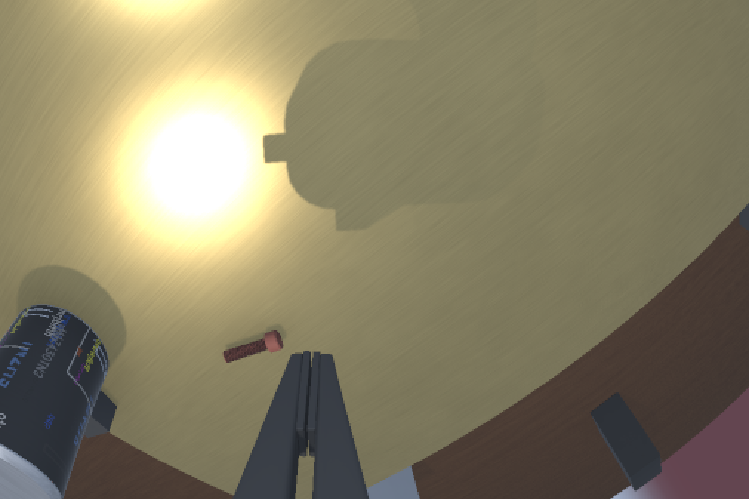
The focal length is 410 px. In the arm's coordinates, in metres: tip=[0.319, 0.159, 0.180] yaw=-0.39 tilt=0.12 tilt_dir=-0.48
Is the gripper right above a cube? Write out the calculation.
Cube: at (101, 416)
Going straight down, the gripper lands at: (302, 254)
Gap right in the image ≈ -0.152 m
Gap up in the image ≈ -0.109 m
Image right, in the arm's axes = (cos(yaw), sin(yaw)) = (cos(-0.39), sin(-0.39)) = (0.925, -0.380)
Image up, in the arm's axes = (-sin(yaw), cos(yaw)) = (0.380, 0.925)
Move = gap right · image right + gap up · image up = -0.152 · (0.925, -0.380) + (-0.109) · (0.380, 0.925) = (-0.182, -0.043) m
Target = tip + move = (0.319, 0.159) + (-0.182, -0.043) = (0.137, 0.116) m
Distance to move = √((-0.182)² + (-0.043)²) = 0.187 m
Lined up (within 0.02 m)? 0.187 ≥ 0.02, so no
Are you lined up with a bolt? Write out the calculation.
Bolt: at (255, 347)
Going straight down, the gripper lands at: (302, 254)
Gap right in the image ≈ -0.031 m
Gap up in the image ≈ -0.056 m
Image right, in the arm's axes = (cos(yaw), sin(yaw)) = (cos(-0.39), sin(-0.39)) = (0.925, -0.380)
Image up, in the arm's axes = (-sin(yaw), cos(yaw)) = (0.380, 0.925)
Move = gap right · image right + gap up · image up = -0.031 · (0.925, -0.380) + (-0.056) · (0.380, 0.925) = (-0.050, -0.040) m
Target = tip + move = (0.319, 0.159) + (-0.050, -0.040) = (0.269, 0.119) m
Distance to move = √((-0.050)² + (-0.040)²) = 0.064 m
Lined up (within 0.02 m)? 0.064 ≥ 0.02, so no
